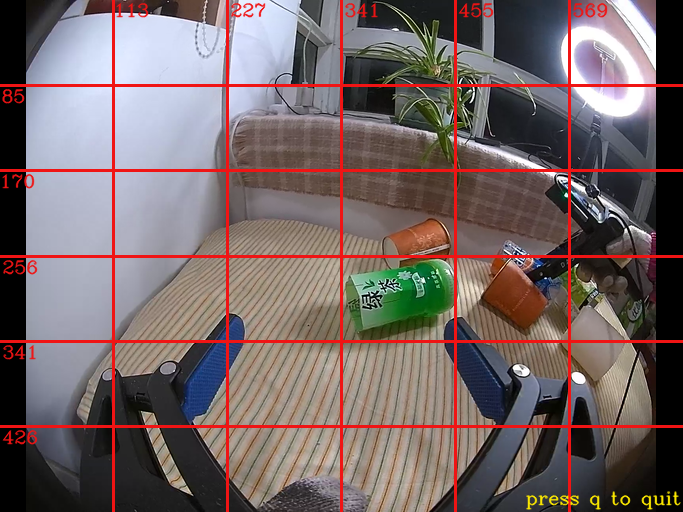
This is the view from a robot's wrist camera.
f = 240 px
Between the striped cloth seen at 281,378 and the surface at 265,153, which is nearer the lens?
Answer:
The striped cloth seen at 281,378
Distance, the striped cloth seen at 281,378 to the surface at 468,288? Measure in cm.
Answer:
Approximately 28.5 cm
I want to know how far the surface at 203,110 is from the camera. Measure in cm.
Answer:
Approximately 31.6 cm
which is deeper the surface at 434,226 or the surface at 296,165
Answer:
The surface at 296,165
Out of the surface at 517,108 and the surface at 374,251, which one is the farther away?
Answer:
The surface at 517,108
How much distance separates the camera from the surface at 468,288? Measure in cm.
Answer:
Approximately 32.6 cm
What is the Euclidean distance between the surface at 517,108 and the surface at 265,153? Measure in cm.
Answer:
Approximately 121.1 cm
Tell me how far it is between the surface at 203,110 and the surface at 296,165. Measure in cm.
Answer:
Approximately 20.1 cm
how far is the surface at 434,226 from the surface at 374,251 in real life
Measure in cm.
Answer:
Approximately 10.6 cm
